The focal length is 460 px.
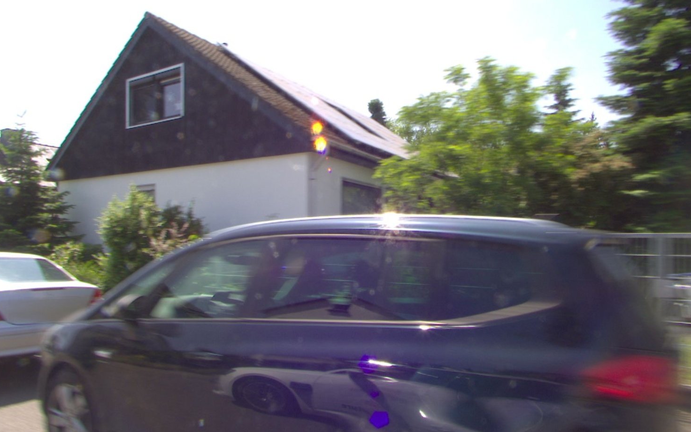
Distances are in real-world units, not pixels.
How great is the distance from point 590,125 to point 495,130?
2052 mm

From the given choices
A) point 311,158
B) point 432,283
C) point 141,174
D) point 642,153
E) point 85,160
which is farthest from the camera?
point 85,160

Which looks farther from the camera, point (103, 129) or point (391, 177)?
point (103, 129)

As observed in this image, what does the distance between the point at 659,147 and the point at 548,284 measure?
460 inches

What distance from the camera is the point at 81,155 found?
14.2 meters

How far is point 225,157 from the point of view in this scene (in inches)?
433

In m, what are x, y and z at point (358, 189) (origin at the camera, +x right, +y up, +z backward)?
(0.34, 0.67, -12.34)

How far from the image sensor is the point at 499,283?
1975 millimetres

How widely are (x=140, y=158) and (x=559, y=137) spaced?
1074 cm

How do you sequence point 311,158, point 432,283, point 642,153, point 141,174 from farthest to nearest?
point 141,174, point 642,153, point 311,158, point 432,283

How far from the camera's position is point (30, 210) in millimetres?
13070

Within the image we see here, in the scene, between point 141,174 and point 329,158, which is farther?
point 141,174

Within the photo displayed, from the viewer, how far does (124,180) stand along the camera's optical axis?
13.2m

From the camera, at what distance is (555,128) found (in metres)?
9.62

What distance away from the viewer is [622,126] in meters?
11.5

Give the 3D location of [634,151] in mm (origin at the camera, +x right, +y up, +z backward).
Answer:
(7160, 1531, -11600)

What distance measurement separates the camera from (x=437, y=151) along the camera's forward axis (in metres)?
9.28

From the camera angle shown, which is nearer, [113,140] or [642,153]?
[642,153]

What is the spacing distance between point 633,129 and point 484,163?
11.0 ft

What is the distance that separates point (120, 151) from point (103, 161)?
0.90 metres

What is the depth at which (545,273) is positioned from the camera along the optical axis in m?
1.83

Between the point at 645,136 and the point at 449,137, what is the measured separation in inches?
152

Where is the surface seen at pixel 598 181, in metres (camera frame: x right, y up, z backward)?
(5.42, 0.71, -9.97)
